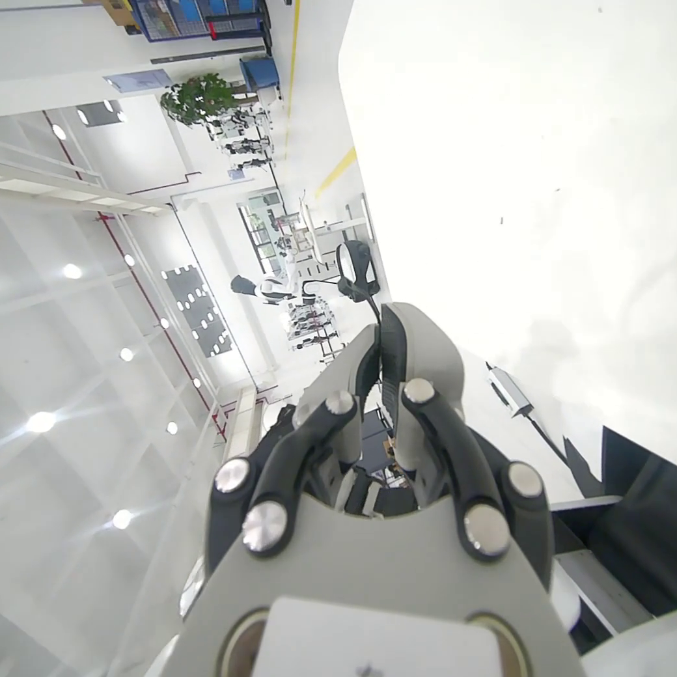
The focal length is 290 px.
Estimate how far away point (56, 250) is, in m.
4.894
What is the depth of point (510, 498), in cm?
6.7
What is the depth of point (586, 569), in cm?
60.2
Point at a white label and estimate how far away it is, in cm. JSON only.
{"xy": [314, 643], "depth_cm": 4.5}
